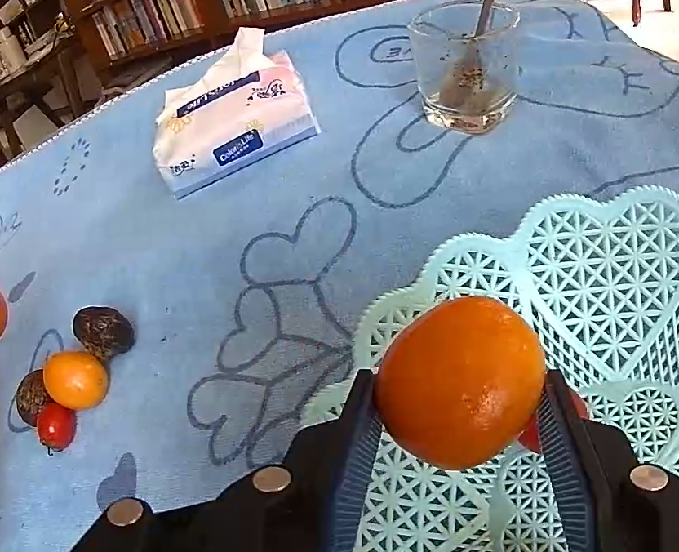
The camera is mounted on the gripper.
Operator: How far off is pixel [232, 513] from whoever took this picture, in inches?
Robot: 2.9in
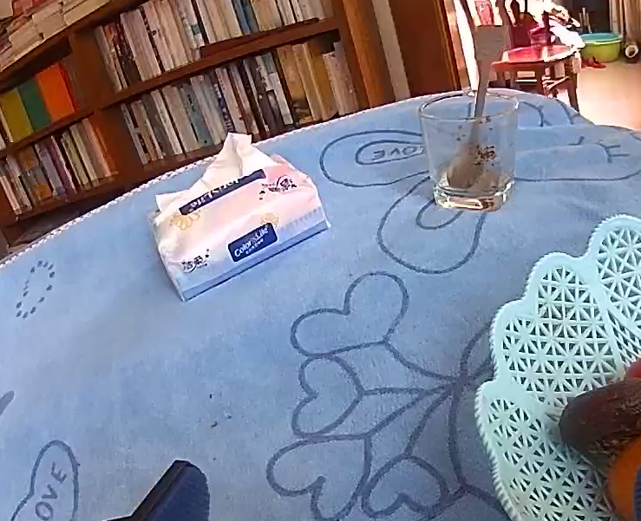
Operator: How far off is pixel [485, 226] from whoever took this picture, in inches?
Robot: 13.7in
